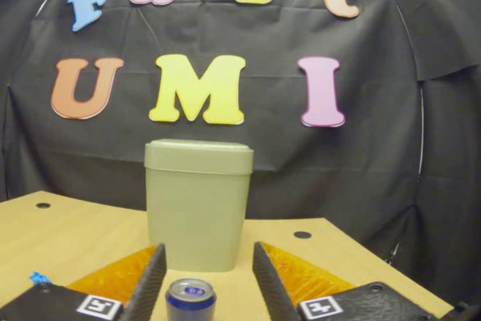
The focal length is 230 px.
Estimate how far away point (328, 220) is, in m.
0.778
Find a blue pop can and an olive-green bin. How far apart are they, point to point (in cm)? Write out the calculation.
Blue pop can: at (190, 308), depth ~ 18.0 cm
Olive-green bin: at (197, 204), depth ~ 41.0 cm
Offset in the image plane ~ 6.5 cm
Depth offset = 41.0 - 18.0 = 23.0 cm
Straight-line distance = sqrt(offset in the image plane**2 + depth offset**2) = sqrt(6.5**2 + 23.0**2) = 23.9 cm
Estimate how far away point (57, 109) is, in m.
0.816
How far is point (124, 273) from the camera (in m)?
0.096
